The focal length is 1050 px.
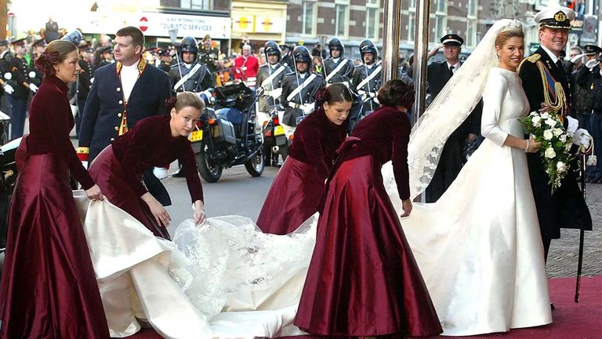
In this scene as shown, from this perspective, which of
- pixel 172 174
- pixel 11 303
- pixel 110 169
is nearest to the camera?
pixel 11 303

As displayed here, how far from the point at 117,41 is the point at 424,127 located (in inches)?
92.1

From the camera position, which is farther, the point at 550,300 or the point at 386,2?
the point at 386,2

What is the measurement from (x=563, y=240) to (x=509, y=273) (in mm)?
3987

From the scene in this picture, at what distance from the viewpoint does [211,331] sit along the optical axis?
222 inches

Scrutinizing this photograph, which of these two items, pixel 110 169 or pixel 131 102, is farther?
pixel 131 102

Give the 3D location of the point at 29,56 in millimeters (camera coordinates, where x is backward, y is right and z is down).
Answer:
(-21750, -5643, -2337)

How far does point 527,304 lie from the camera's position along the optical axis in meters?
6.09

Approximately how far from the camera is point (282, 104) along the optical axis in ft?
51.1

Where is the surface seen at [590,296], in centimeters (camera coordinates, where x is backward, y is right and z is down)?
(-718, 199, 87)

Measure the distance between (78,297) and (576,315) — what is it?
3.14 metres

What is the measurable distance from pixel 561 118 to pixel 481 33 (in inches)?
140

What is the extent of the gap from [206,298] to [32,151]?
4.34 feet

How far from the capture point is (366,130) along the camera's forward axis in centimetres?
579

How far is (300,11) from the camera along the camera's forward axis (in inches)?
754

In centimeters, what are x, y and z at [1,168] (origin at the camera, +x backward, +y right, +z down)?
(-718, -206, -1)

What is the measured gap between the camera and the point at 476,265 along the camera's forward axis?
241 inches

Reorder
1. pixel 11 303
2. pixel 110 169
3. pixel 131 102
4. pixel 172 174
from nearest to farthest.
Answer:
pixel 11 303 < pixel 110 169 < pixel 131 102 < pixel 172 174

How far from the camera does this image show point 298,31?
19875 millimetres

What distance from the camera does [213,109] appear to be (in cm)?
1423

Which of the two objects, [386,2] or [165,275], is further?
[386,2]

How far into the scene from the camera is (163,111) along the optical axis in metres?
7.83

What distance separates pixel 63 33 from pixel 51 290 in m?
14.8
